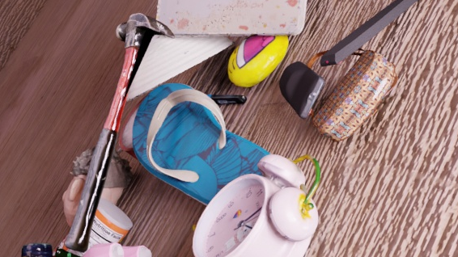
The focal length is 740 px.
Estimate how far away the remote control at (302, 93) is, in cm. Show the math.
Opposite edges: (309, 67), (290, 105)
Actual span across the line of sight ≈ 4.6 cm
Span in the image = √((309 − 290)² + (105 − 67)²) = 42 px
Depth = focal length × actual span / span in the image = 740 × 4.6 / 42 = 81.0 cm
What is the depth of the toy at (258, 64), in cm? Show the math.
Opposite edges: (236, 85), (286, 35)
Actual span across the line of sight ≈ 9.1 cm
Span in the image = √((286 − 236)² + (85 − 35)²) = 71 px
Depth = focal length × actual span / span in the image = 740 × 9.1 / 71 = 94.8 cm
